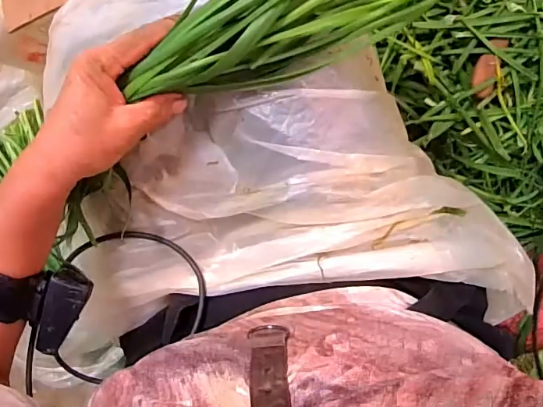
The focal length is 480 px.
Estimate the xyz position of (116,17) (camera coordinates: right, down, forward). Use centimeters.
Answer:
(-12.6, -13.9, 34.1)

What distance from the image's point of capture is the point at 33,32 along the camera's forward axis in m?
0.469

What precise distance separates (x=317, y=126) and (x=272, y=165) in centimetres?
4.5

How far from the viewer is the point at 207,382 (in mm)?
240

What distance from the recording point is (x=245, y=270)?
36.9 centimetres

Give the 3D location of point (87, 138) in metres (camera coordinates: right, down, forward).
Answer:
(-0.119, -0.037, 0.291)

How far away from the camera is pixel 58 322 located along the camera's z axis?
32.8cm

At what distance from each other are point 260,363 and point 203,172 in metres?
0.177

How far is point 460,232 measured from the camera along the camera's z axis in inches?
15.31

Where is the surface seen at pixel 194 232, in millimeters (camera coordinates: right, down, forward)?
(-63, 25, 391)

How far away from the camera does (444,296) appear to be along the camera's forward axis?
37.3cm

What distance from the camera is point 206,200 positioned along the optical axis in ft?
1.236

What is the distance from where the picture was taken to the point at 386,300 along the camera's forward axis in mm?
351

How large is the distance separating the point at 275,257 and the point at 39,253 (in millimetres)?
177

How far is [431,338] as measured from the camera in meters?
0.243
